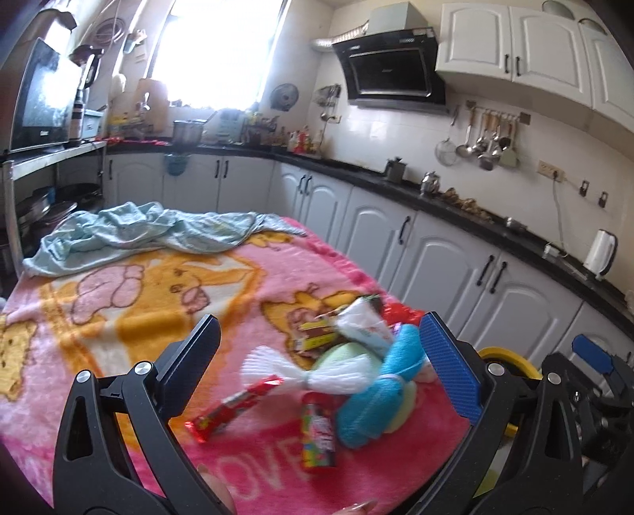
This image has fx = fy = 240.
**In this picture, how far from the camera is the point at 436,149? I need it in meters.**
Roughly 1.337 m

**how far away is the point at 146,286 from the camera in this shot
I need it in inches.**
Roughly 13.6 in

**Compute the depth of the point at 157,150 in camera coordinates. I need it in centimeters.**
Roughly 121.2 cm

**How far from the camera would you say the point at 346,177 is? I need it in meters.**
Roughly 1.244 m

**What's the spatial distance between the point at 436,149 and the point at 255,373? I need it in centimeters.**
Roughly 159.0 cm

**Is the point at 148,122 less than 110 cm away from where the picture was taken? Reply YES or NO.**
NO

